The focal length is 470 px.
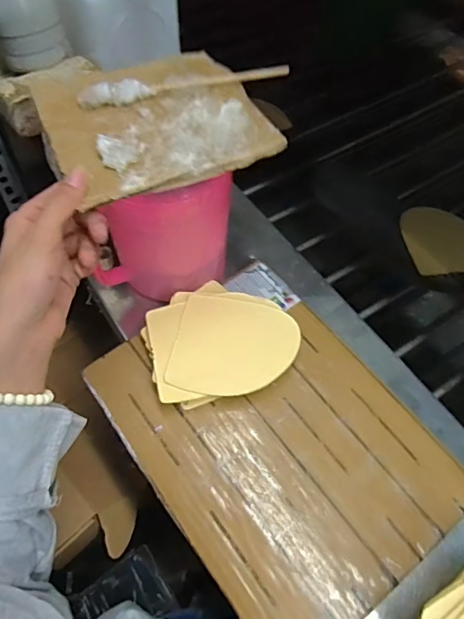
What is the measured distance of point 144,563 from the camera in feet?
2.054

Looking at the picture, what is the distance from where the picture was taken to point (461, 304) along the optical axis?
1.426 m

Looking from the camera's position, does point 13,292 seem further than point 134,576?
No

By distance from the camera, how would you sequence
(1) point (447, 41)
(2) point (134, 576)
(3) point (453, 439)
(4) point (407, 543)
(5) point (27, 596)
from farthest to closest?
(1) point (447, 41) → (2) point (134, 576) → (3) point (453, 439) → (4) point (407, 543) → (5) point (27, 596)

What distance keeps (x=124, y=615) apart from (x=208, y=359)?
27.5 cm

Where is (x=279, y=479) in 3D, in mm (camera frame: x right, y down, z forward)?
(44, 159, 440)

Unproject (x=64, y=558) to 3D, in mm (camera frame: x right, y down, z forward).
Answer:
(-205, 305, 573)

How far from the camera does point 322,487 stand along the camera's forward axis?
432 mm

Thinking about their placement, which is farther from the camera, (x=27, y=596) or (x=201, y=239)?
(x=201, y=239)

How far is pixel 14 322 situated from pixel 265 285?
0.306m

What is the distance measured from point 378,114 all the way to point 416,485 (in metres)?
0.662

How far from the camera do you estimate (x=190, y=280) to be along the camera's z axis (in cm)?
52.9

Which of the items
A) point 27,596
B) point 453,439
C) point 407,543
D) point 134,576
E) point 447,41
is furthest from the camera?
point 447,41

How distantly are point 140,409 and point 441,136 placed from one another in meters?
0.703

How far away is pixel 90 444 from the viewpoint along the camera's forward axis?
2.149 feet

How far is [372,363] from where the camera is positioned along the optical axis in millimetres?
509

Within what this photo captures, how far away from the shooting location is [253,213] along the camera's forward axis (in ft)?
2.124

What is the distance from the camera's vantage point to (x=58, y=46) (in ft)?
1.620

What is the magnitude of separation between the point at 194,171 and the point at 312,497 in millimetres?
303

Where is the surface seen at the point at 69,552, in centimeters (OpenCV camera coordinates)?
(-20.1, 30.1, 57.9)

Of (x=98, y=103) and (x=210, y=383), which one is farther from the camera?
(x=210, y=383)

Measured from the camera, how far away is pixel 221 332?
1.618 feet

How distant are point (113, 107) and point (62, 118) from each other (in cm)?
4.8
